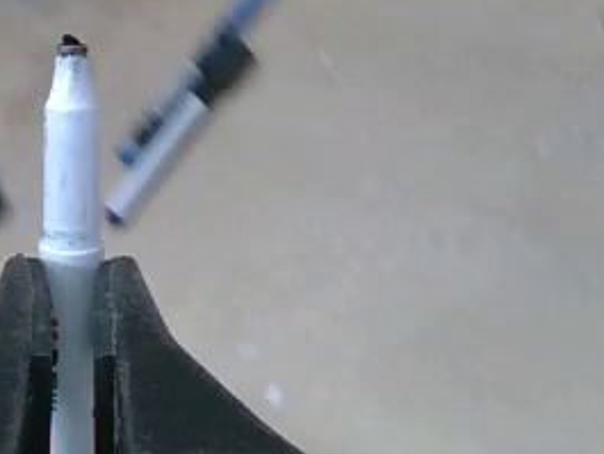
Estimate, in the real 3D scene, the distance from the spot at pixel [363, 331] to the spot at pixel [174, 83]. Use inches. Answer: 6.2
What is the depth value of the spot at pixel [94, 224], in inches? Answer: 5.5
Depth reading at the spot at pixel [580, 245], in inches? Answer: 15.5
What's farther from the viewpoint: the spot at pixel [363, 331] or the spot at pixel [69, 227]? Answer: spot at pixel [363, 331]
